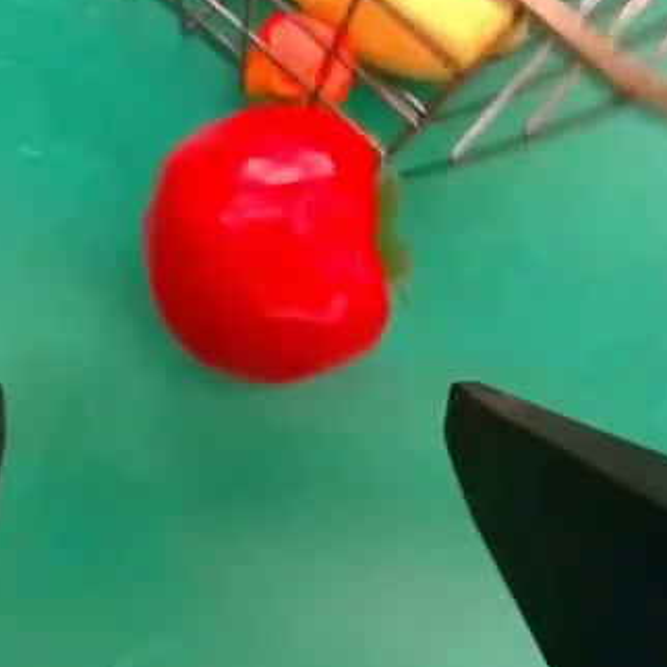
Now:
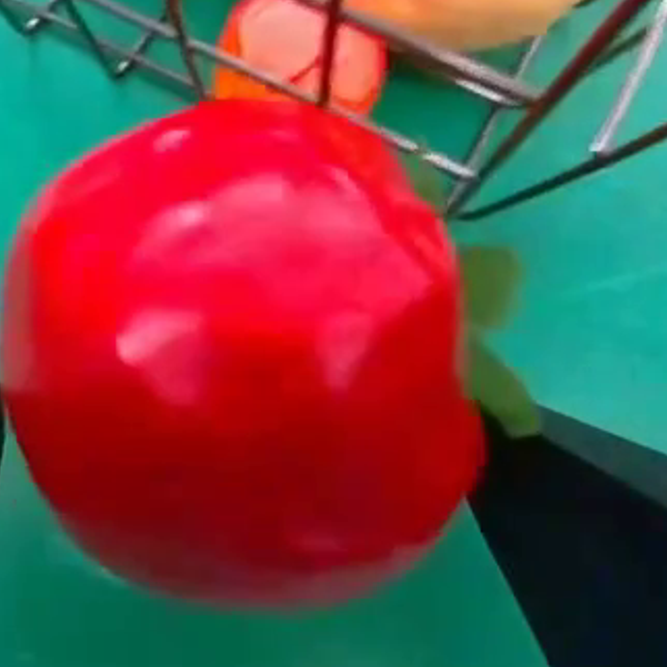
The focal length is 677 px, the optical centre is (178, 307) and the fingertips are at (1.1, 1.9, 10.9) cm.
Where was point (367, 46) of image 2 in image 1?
[346, 64]
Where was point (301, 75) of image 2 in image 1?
[306, 72]
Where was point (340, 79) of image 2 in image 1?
[327, 82]
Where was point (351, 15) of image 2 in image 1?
[340, 56]
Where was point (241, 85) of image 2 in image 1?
[267, 65]
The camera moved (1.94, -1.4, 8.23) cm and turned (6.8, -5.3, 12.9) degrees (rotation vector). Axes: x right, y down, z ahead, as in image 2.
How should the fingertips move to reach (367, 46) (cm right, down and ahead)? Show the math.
Match in image 1: (346, 64)
Lens distortion: small
With the camera's turn undone = (346, 64) rotated by (-6.8, 5.3, -12.9) degrees = (356, 109)
Disparity in y = 109 - 46 = 63 px
Pixels from centre = 109 - 307 = -198 px
Depth = (focal length * move down - pixels from centre * move ahead) / disparity = (677 * (-1.4) - (-198) * 8.23) / 63 = (-947.8 - (-1629.54)) / 63 = 681.74 / 63 = 10.8 cm
Right of the camera = (x - centre x) * depth / focal length = (367 - 178) * 10.8 / 677 = 3.0 cm
Down from the camera = (y - centre y) * depth / focal length = (46 - 307) * 10.8 / 677 = -4.2 cm
Offset = (right, down, depth) - fingertips = (3.0, -4.2, 10.8) - (1.1, 1.9, 10.9) = (1.9, -6.1, -0.1) cm
Is that point where the fingertips would close? no
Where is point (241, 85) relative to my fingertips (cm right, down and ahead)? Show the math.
Match in image 1: (267, 65)
Lens distortion: small
With the camera's turn undone = (267, 65) rotated by (-6.8, 5.3, -12.9) degrees = (280, 129)
Disparity in y = 129 - 85 = 44 px
Pixels from centre = 129 - 307 = -178 px
Depth = (focal length * move down - pixels from centre * move ahead) / disparity = (677 * (-1.4) - (-178) * 8.23) / 44 = (-947.8 - (-1464.94)) / 44 = 517.14 / 44 = 11.8 cm
Right of the camera = (x - centre x) * depth / focal length = (241 - 178) * 11.8 / 677 = 1.1 cm
Down from the camera = (y - centre y) * depth / focal length = (85 - 307) * 11.8 / 677 = -3.9 cm
Offset = (right, down, depth) - fingertips = (1.1, -3.9, 11.8) - (1.1, 1.9, 10.9) = (0.0, -5.8, 0.9) cm
Is that point where the fingertips would close? no
